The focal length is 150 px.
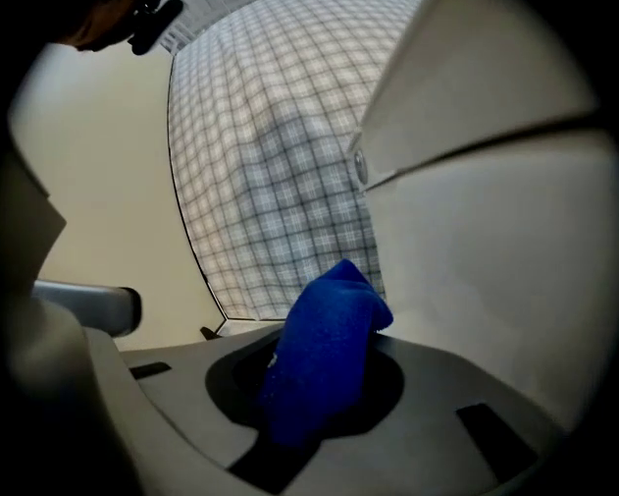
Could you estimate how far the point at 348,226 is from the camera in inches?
15.45

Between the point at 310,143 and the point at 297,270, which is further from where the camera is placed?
the point at 297,270

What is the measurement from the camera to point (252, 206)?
1.389ft

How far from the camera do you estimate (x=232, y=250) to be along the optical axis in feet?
1.637

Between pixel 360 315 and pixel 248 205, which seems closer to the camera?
pixel 360 315

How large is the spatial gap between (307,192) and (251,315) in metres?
0.517

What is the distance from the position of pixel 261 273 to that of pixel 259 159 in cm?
36.9

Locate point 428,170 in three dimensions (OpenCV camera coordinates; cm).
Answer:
(6.6, -4.4, 6.4)

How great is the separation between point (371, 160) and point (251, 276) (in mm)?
498

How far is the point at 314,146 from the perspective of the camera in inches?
13.91

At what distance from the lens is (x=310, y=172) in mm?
375

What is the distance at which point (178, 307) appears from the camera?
427 millimetres

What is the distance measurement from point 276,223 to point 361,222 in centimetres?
24.2

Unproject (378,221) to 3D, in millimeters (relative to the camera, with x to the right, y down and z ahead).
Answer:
(98, -38, 199)

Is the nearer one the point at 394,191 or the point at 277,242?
the point at 394,191

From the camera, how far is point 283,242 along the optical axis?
1.428ft

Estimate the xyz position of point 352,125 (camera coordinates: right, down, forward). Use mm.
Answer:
(117, -333, 326)

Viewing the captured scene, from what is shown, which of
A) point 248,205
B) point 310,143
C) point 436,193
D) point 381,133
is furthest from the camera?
point 248,205

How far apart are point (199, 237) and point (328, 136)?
591 millimetres

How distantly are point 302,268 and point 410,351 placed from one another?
0.399 meters

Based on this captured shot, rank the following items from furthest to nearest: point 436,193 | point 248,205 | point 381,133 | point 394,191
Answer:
point 248,205 > point 394,191 > point 381,133 > point 436,193

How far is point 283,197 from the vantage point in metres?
0.416

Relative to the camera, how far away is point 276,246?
1.436ft
